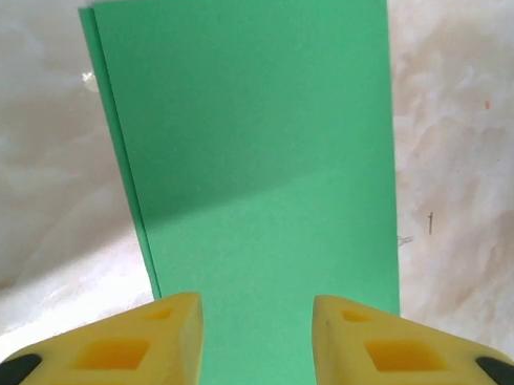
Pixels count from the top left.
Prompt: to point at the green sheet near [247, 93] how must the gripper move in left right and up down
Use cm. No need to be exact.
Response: left: 0 centimeters and up: 4 centimeters

